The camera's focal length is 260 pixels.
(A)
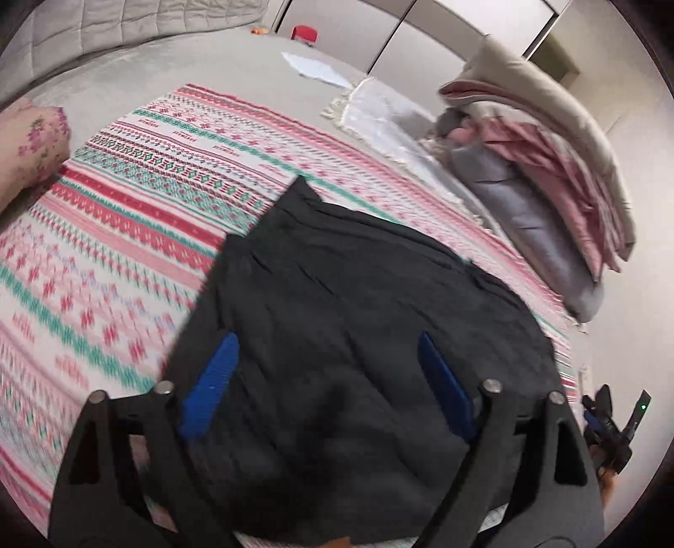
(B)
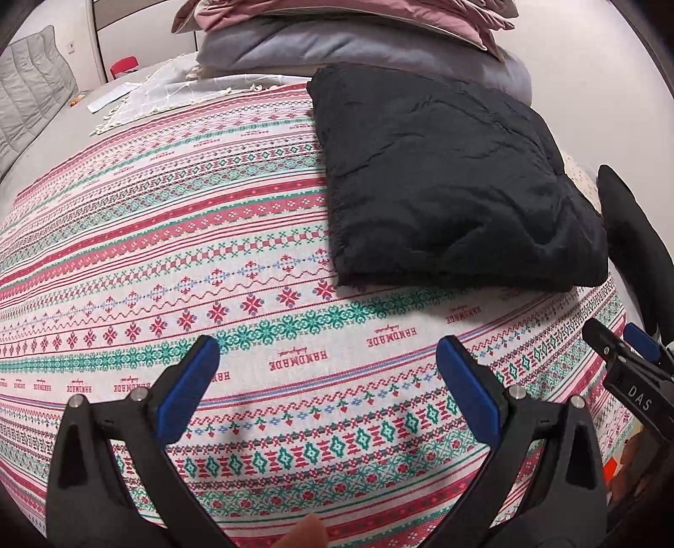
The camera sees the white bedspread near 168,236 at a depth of 221 mm.
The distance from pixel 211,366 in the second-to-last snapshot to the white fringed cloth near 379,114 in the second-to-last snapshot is 699 mm.
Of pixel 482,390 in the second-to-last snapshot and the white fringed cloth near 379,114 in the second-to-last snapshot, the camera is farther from the white fringed cloth near 379,114 in the second-to-last snapshot.
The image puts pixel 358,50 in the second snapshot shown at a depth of 423 mm.
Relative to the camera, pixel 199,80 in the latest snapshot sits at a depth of 413 mm.
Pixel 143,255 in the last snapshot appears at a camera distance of 208 mm.
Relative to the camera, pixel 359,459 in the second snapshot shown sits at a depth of 145 mm.
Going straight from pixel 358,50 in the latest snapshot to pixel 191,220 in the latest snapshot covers 528 mm.
